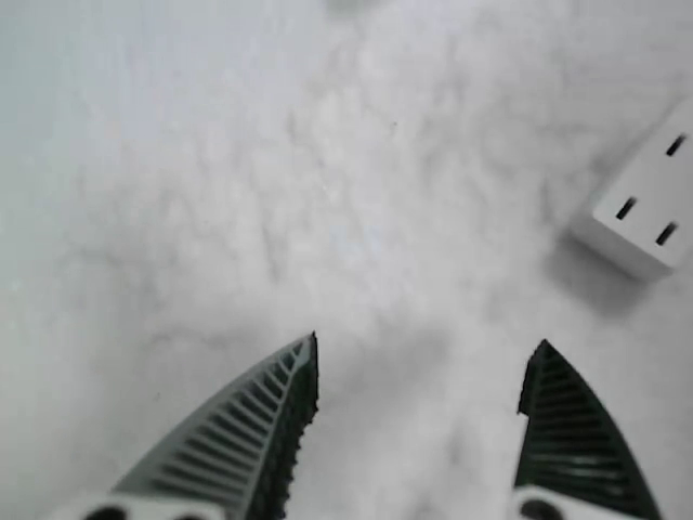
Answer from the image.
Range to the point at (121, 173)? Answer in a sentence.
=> The point at (121, 173) is at a depth of 0.172 metres.
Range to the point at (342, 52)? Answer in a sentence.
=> The point at (342, 52) is at a depth of 0.159 metres.
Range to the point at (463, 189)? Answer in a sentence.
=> The point at (463, 189) is at a depth of 0.147 metres.
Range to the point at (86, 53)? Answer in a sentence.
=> The point at (86, 53) is at a depth of 0.181 metres.
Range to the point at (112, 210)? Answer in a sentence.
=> The point at (112, 210) is at a depth of 0.171 metres.
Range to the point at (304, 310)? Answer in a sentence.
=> The point at (304, 310) is at a depth of 0.153 metres.
